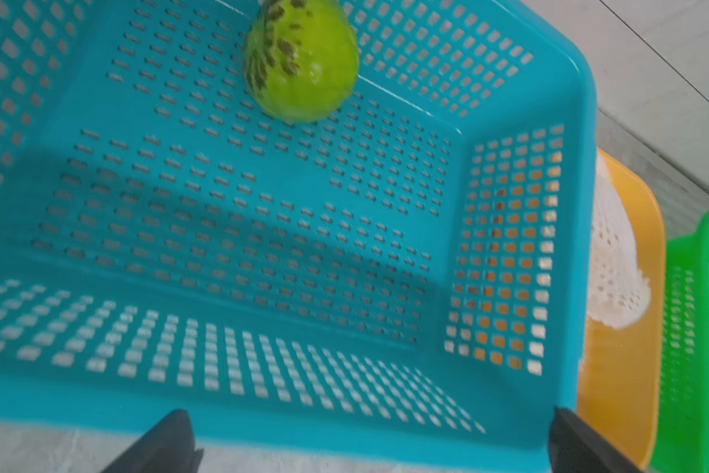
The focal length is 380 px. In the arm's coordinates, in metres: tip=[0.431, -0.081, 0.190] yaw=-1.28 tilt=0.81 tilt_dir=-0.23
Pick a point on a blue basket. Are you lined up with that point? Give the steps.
Blue basket: pixel (223, 413)
Going straight down, the gripper lands at: (272, 357)
Gap right in the image ≈ -0.026 m
Gap up in the image ≈ -0.011 m
Image right, in the arm's axes = (cos(yaw), sin(yaw)) = (cos(-1.28), sin(-1.28)) = (0.287, -0.958)
Image up, in the arm's axes = (-sin(yaw), cos(yaw)) = (0.958, 0.287)
Move = gap right × image right + gap up × image up = -0.026 × (0.287, -0.958) + (-0.011) × (0.958, 0.287) = (-0.018, 0.022) m
Target = tip + move = (0.431, -0.081) + (-0.018, 0.022) = (0.413, -0.059) m
Distance to move = √((-0.018)² + 0.022²) = 0.028 m
Lined up (within 0.02 m)? 0.028 ≥ 0.02, so no
